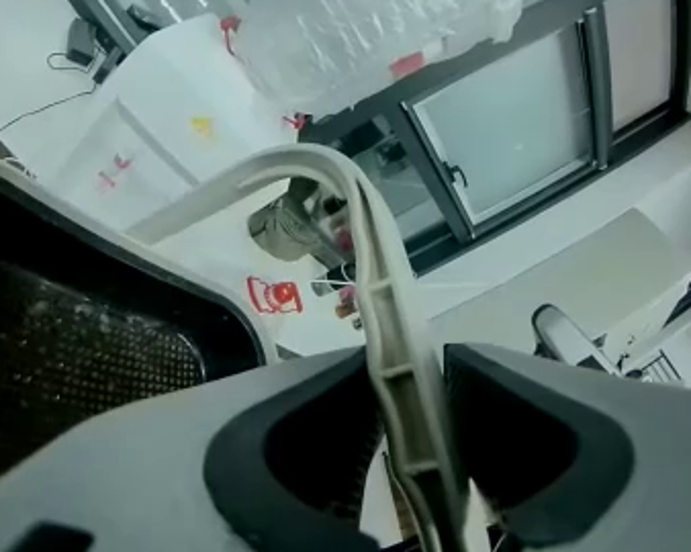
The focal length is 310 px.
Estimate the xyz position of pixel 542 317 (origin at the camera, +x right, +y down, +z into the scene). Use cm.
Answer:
(15.8, 4.2, 22.5)

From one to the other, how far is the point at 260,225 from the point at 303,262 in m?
0.329

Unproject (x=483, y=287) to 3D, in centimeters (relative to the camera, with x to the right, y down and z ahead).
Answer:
(64.3, 7.4, 138.3)

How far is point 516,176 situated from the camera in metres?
1.266

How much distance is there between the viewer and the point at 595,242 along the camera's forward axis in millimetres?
1113

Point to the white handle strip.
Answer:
[377, 274]

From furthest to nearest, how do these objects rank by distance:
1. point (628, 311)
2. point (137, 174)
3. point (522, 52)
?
point (628, 311) > point (522, 52) > point (137, 174)

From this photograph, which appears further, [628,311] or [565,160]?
[565,160]

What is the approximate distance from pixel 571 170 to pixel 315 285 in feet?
4.573

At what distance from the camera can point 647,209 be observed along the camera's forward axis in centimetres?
106.7

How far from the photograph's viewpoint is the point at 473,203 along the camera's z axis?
1.378m

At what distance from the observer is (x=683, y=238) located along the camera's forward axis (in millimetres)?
1417

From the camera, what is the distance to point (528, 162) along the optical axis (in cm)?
120.5

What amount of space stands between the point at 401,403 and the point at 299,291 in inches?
48.51

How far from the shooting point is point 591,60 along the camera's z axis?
2.427 feet

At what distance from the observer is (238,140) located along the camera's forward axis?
41.1 cm

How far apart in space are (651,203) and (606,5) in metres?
0.992

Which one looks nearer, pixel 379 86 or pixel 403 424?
pixel 403 424
